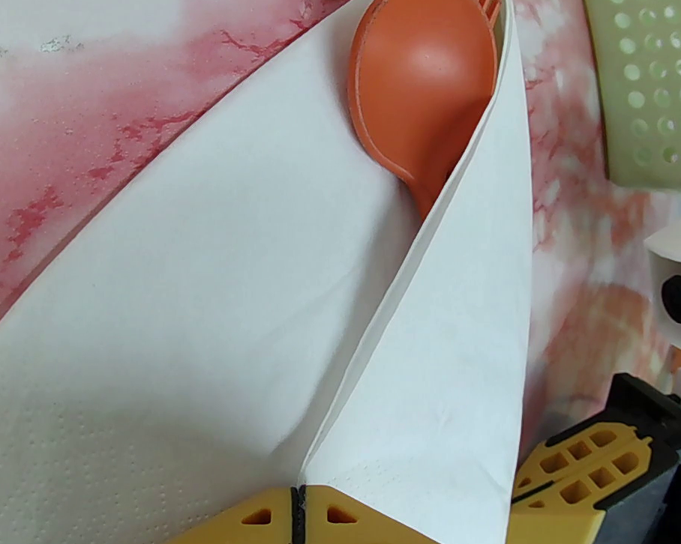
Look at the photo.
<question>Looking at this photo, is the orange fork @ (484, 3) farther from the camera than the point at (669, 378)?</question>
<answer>No</answer>
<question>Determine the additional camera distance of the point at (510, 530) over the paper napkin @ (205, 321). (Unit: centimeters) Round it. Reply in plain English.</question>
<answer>The camera's distance to the point at (510, 530) is greater than its distance to the paper napkin @ (205, 321) by 7 centimetres.</answer>
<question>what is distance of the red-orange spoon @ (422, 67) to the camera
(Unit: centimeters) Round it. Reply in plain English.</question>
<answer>The depth of the red-orange spoon @ (422, 67) is 9 centimetres.</answer>
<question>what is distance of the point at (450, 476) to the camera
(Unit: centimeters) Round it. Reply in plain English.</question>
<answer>The estimated depth of the point at (450, 476) from the camera is 12 centimetres.</answer>
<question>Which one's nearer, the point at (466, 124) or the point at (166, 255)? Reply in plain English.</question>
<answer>Between the point at (166, 255) and the point at (466, 124), the nearer to the camera turns out to be the point at (166, 255).</answer>
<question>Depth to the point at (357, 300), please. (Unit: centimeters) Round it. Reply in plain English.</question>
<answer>The distance from the camera to the point at (357, 300) is 10 centimetres.</answer>
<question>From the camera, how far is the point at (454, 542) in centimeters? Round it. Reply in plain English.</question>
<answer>From the viewpoint of this photo, the point at (454, 542) is 12 centimetres away.</answer>
